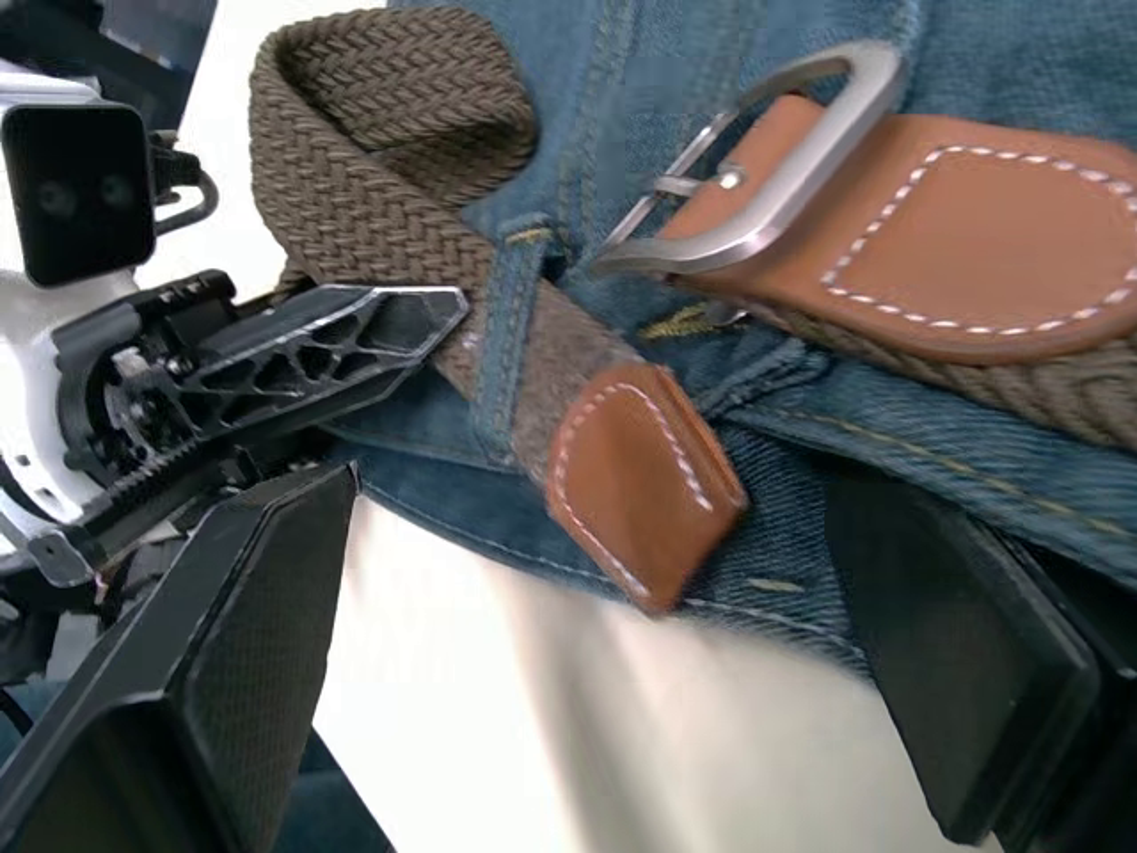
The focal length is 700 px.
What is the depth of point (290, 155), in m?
0.149
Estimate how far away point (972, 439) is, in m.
0.075
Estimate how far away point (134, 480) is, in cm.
15.1
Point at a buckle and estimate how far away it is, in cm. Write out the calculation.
Position in the image: (874, 63)
Edges: (654, 273), (876, 41)
Apparent span = sqrt((876 - 654)^2 + (273 - 41)^2) = 321 px
Physical span ≈ 4.1 cm
Depth = focal length * physical span / apparent span = 700 * 4.1 / 321 = 8.9 cm
